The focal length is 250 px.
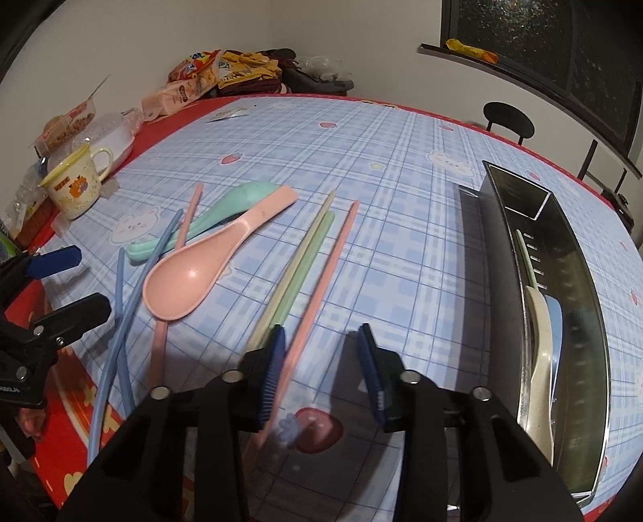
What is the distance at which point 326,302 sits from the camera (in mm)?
146

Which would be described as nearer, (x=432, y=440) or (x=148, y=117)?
(x=432, y=440)

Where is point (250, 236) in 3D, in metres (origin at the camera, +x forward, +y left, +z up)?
(0.182, 0.052, 0.023)

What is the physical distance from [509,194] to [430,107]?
1.064m

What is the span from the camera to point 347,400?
110 mm

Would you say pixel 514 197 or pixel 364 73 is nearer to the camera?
pixel 514 197

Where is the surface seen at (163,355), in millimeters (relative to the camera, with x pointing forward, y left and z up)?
(121, 95, -53)

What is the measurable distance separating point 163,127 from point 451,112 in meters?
1.185

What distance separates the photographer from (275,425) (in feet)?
0.334

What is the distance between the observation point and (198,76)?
537mm

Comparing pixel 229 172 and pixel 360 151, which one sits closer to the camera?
pixel 229 172

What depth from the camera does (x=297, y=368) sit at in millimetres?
121

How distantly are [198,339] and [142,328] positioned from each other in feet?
0.159

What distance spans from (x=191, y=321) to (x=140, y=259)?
79mm

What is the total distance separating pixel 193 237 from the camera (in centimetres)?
18.2

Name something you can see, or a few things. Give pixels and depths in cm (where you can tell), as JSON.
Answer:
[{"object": "worktop", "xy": [402, 169], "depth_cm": 24.5}, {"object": "steel tray", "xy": [571, 257]}, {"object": "pink chopstick", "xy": [322, 277], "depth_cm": 15.7}]

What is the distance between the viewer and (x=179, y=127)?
40.7cm

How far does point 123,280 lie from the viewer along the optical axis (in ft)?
0.516
